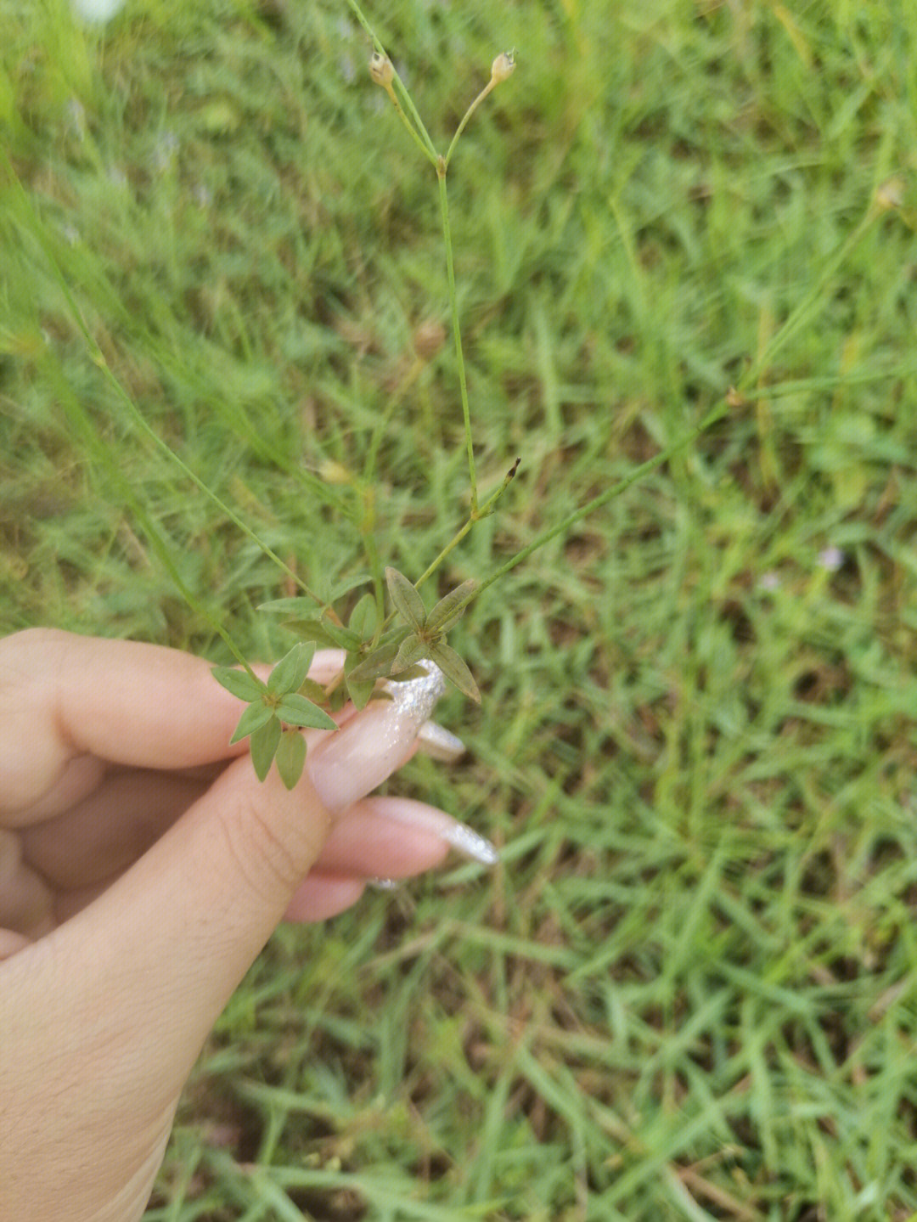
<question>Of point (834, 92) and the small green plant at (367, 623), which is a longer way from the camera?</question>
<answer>point (834, 92)</answer>
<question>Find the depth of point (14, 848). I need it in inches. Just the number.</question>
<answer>10.4</answer>
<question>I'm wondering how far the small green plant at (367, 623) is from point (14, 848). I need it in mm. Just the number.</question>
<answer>85</answer>
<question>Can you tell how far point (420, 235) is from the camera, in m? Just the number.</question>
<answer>0.308</answer>
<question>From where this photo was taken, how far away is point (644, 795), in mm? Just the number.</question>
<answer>289</answer>
